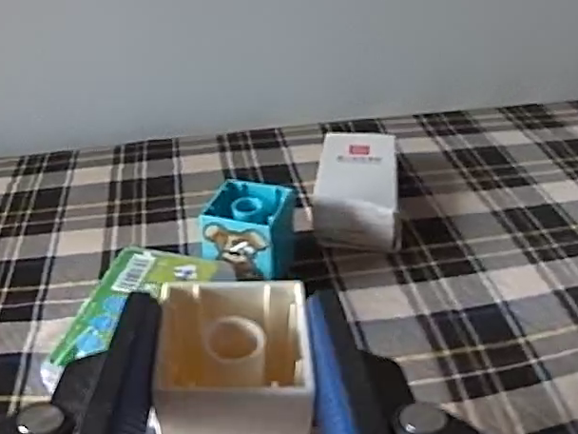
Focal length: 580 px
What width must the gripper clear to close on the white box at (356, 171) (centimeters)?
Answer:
4.1 cm.
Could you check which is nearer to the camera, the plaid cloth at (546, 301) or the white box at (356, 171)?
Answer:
The plaid cloth.
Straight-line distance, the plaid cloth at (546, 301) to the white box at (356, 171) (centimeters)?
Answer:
11.6 cm.
